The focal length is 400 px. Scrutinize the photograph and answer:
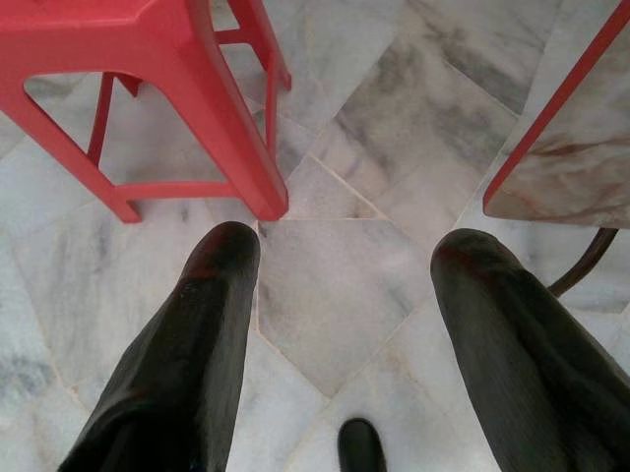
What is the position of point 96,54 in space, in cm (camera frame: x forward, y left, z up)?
(37.4, 20.7, 17.3)

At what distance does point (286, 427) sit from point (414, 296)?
0.997 feet

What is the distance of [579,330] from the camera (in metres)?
0.06

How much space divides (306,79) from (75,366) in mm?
711

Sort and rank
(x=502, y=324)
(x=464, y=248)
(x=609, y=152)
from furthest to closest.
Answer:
(x=609, y=152) > (x=464, y=248) > (x=502, y=324)

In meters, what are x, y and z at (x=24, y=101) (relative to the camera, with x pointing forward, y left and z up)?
(0.453, 0.334, 0.155)

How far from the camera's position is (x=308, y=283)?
2.345 ft

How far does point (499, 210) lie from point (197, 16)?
0.38m

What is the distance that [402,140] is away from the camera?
2.558ft

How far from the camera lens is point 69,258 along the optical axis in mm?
768

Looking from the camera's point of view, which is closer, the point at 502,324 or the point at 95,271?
the point at 502,324

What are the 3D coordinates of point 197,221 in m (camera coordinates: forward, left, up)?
(0.764, 0.228, 0.030)

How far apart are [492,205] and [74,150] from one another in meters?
0.55

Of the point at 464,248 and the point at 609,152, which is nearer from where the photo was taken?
the point at 464,248

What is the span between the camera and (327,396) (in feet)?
2.15

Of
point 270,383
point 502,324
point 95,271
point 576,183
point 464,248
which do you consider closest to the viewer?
point 502,324

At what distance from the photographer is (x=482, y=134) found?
2.525 ft

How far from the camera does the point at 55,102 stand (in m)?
0.88

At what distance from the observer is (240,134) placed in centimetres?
53.1

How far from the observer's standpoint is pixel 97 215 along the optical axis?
0.79 metres

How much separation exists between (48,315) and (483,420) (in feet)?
2.80

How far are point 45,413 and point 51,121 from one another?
50.4 cm

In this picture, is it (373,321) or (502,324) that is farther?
(373,321)
